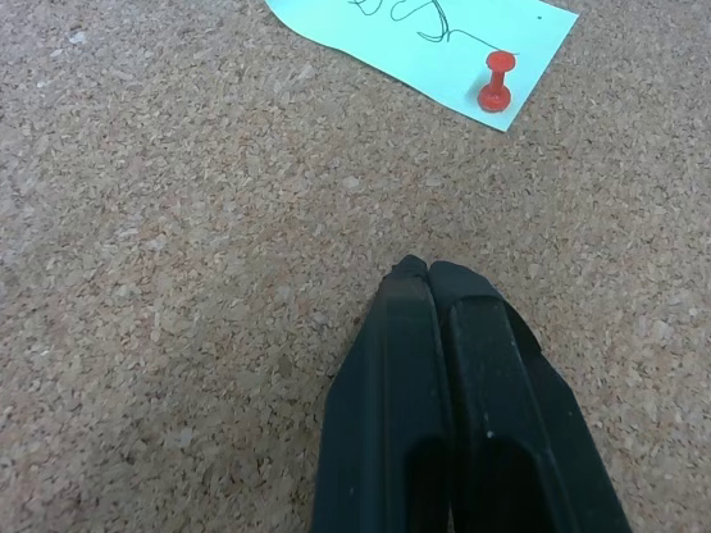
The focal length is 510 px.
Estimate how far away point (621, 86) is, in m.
0.14
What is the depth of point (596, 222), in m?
0.12
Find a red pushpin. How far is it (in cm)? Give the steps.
Pixel: (493, 98)
Opposite edges: (493, 112), (499, 50)
Size in pixels = √((499 − 493)² + (112 − 50)²) = 62 px
True size ≈ 1.5 cm
Distance from the camera = focal length × true size / size in pixels = 510 × 1.5 / 62 = 12.3 cm
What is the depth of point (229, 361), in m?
0.10
